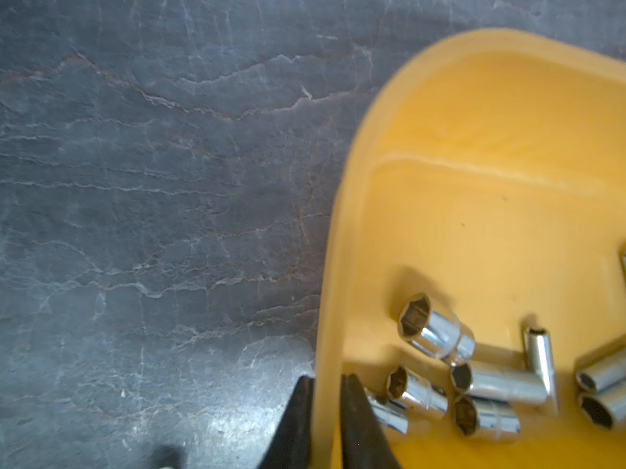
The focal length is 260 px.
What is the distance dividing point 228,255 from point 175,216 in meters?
0.030

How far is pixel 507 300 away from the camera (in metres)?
0.142

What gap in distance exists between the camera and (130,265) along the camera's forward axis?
0.125 m

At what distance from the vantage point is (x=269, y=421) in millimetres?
131

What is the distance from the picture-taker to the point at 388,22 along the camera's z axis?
0.471 ft

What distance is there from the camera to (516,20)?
155 millimetres

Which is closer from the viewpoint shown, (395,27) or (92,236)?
(92,236)

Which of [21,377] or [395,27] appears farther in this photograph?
[395,27]

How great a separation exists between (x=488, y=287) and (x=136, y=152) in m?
0.190

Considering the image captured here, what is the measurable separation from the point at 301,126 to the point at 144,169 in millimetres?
76

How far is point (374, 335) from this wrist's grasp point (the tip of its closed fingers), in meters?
0.045

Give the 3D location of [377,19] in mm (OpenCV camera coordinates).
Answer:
(36, -110, 143)

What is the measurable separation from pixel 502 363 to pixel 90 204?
8.67 inches

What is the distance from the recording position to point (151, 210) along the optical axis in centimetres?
12.6

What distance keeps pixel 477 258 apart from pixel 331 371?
0.115 meters

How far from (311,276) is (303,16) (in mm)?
126

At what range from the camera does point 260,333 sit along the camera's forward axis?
13.2cm

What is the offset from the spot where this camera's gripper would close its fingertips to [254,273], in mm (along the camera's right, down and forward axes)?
(-34, -33, 37)

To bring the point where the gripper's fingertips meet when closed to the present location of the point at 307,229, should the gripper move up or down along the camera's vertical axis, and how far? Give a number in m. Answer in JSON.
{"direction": "up", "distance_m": 0.054}

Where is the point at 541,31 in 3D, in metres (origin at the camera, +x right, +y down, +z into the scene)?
(0.143, -0.119, 0.157)

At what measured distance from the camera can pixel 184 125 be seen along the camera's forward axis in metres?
0.129

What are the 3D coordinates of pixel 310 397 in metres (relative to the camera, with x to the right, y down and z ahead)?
(-0.001, 0.046, 0.078)

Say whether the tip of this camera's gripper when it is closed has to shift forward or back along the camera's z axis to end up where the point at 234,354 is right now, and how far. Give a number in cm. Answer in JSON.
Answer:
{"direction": "forward", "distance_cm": 3.5}

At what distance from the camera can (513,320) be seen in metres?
0.142
